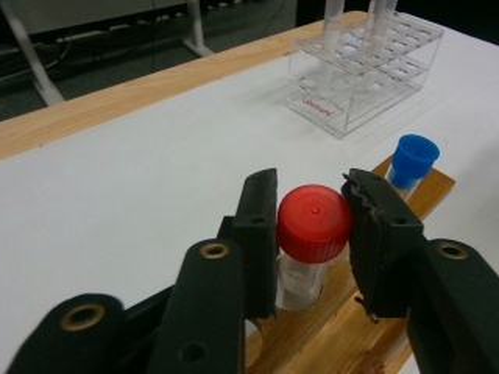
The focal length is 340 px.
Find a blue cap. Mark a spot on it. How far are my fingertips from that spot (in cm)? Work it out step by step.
Where the fingertips would meet: pixel (309, 210), depth ≈ 11.4 cm
Blue cap: pixel (417, 151), depth ≈ 13.4 cm
Ahead = object depth − fingertip depth = 13.4 − 11.4 = 2.0 cm
Right of the fingertips ≈ 4.4 cm
Down from the fingertips ≈ -2.2 cm
Total distance = √(ahead² + right² + down²) = √(2.0² + 4.4² + (-2.2)²) = 5.3 cm
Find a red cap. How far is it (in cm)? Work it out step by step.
Position in the image: (314, 225)
Edges: (313, 186), (313, 262)
Span in the image = 262 − 186 = 76 px
True span ≈ 2.1 cm
Distance from the camera = focal length × true span / span in the image = 340 × 2.1 / 76 = 9.4 cm
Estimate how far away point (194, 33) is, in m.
1.760
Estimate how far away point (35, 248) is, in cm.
23.2
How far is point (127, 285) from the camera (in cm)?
21.7
